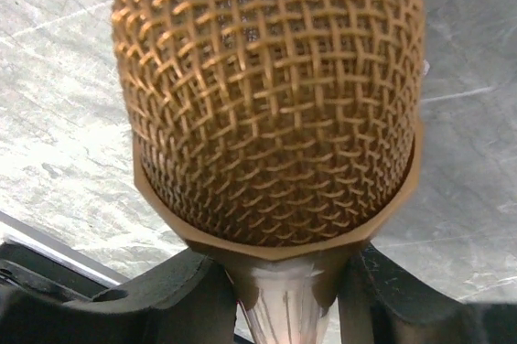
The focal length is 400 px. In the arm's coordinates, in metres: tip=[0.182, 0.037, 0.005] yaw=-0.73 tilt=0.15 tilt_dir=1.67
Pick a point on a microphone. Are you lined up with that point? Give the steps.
Microphone: at (270, 40)
Spot straight below the gripper: (292, 221)
Gap right in the picture: about 0.004 m
Gap up in the picture: about 0.090 m
Picture right, in the arm's axes = (cos(yaw), sin(yaw)) = (cos(-0.73), sin(-0.73)) = (0.745, -0.667)
Picture up, in the arm's axes = (-sin(yaw), cos(yaw)) = (0.667, 0.745)
Move = gap right * picture right + gap up * picture up = 0.004 * (0.745, -0.667) + 0.090 * (0.667, 0.745) = (0.063, 0.064) m
New position = tip + move = (0.182, 0.037) + (0.063, 0.064) = (0.245, 0.101) m
Distance to move = sqrt(0.063^2 + 0.064^2) = 0.090 m
Lined up (within 0.02 m)? 0.090 >= 0.02, so no
